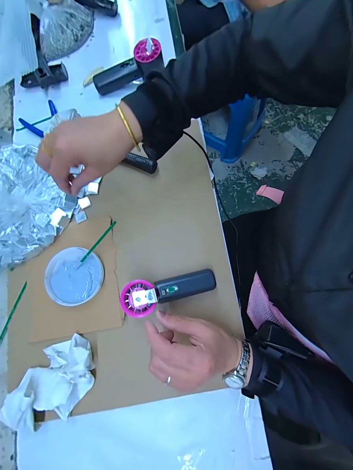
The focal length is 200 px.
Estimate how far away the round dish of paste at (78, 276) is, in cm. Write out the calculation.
Opposite edges: (44, 276), (104, 276)
Real size ≈ 11.0 cm
Size in the image = 104 − 44 = 60 px
Distance = focal length × real size ÷ size in the image = 200 × 11.0 ÷ 60 = 36.7 cm
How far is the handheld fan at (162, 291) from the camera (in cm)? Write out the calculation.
Opposite edges: (120, 305), (211, 270)
Real size ≈ 16.5 cm
Size in the image = √((211 − 120)² + (305 − 270)²) = 97 px
Distance = focal length × real size ÷ size in the image = 200 × 16.5 ÷ 97 = 34.0 cm
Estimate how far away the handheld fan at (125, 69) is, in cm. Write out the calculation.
Opposite edges: (94, 85), (161, 48)
Real size ≈ 16.4 cm
Size in the image = √((161 − 94)² + (85 − 48)²) = 77 px
Distance = focal length × real size ÷ size in the image = 200 × 16.4 ÷ 77 = 42.6 cm
